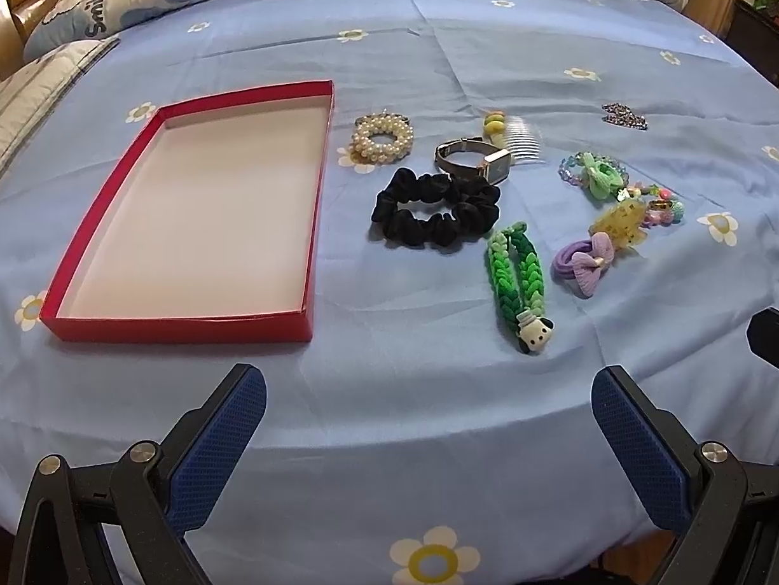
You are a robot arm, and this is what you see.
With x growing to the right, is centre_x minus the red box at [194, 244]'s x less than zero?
no
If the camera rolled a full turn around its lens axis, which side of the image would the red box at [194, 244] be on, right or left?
left
